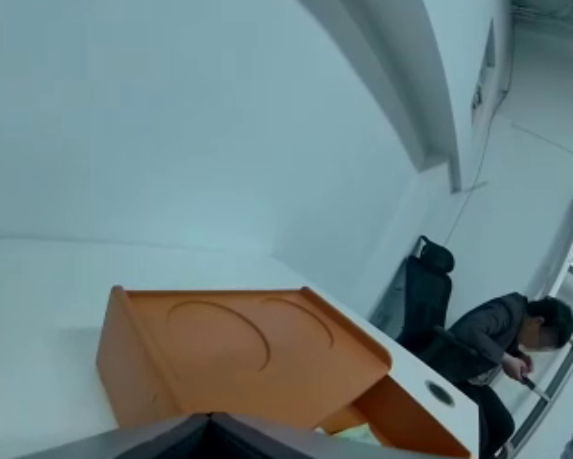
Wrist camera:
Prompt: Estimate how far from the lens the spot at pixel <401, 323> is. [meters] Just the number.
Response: 1.930

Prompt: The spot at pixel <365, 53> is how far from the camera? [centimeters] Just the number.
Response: 77.4

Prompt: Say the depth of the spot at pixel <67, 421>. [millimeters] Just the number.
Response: 113

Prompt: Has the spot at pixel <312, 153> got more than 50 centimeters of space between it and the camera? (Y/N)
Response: Y

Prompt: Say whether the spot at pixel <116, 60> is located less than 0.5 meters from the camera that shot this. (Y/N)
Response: Y

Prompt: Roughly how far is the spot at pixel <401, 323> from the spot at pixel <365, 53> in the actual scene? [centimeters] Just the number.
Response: 174.4

